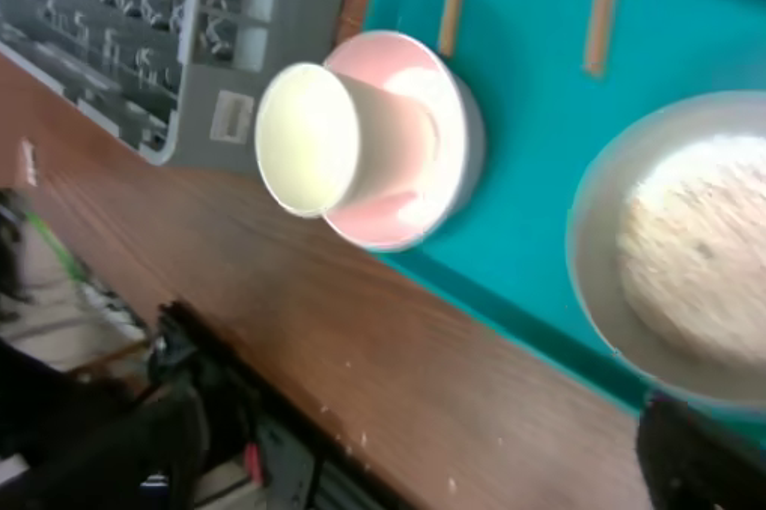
Distance from the jaw tips to the pale pink bowl @ x=381, y=57 along the approach axis? 215 mm
From the tips of the fingers, how far forward along the approach axis is the teal plastic tray @ x=709, y=36? 163 mm
What is the forward (approach-axis) distance from the jaw tips to the white cup @ x=343, y=133? 160 mm
Can you confirm the pale pink bowl @ x=381, y=57 lies to the right of the end effector? (yes/no) no
